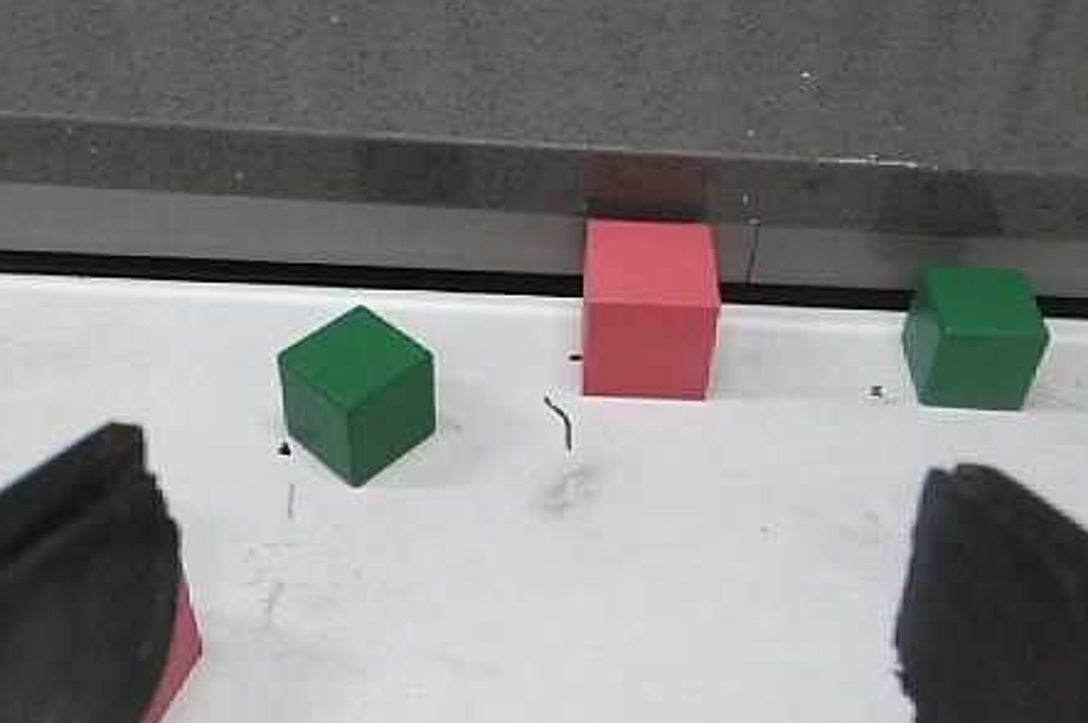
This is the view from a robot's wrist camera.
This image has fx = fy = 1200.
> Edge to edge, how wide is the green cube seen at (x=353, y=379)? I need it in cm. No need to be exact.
7 centimeters.
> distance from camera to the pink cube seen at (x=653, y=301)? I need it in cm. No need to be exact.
53 centimeters.
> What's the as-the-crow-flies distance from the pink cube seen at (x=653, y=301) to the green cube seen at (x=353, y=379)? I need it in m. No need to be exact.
0.13 meters.
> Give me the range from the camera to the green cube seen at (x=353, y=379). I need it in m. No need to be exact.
0.50 meters.
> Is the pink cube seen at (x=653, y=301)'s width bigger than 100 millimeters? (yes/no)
No.
